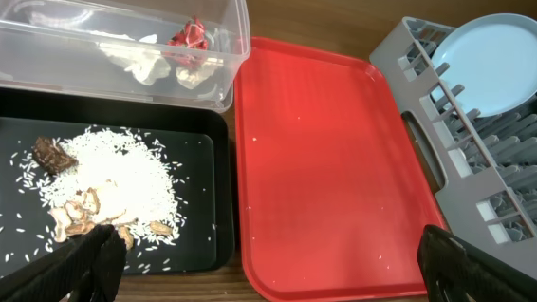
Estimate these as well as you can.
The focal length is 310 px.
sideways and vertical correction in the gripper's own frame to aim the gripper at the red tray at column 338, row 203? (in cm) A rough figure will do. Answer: 9 centimetres to the right; 19 centimetres down
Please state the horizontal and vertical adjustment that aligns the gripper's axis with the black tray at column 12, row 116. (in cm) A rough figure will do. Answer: 28 centimetres to the left; 6 centimetres down
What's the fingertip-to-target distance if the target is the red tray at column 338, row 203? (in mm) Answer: 334 millimetres
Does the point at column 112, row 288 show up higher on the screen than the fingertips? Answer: no
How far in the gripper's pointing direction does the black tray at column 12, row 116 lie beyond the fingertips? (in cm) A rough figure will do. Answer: 23 centimetres
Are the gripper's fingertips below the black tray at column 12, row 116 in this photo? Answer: yes
